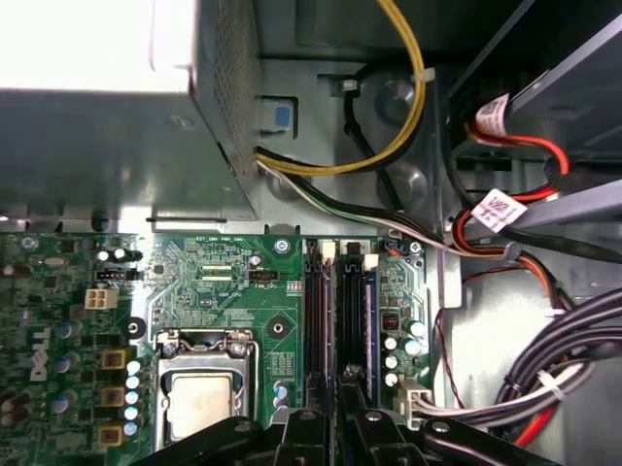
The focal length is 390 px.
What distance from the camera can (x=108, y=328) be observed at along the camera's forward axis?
19.9 centimetres

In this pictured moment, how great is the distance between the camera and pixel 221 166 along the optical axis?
0.12 meters

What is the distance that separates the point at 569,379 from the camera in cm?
15.1

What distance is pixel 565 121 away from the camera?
17.1cm

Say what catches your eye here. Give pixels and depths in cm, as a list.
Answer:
- processor socket (199, 398): 19.2 cm

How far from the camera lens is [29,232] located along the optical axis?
0.20 metres

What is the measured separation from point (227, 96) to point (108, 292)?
0.432ft

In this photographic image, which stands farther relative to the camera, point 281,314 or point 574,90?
point 281,314

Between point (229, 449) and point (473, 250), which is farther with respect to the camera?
point (473, 250)

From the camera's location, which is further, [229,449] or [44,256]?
[44,256]

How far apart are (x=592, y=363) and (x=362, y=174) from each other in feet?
0.46

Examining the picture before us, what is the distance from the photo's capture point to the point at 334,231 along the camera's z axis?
8.60 inches

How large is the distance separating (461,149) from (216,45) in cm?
16.3

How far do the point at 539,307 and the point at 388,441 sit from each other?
18.3 centimetres

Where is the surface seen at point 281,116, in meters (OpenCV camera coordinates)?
(-0.017, -0.072, 0.227)

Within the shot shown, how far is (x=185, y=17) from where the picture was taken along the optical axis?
6.9cm

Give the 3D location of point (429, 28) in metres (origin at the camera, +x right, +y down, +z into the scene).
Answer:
(0.062, -0.110, 0.200)

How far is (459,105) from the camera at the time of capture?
18.0cm
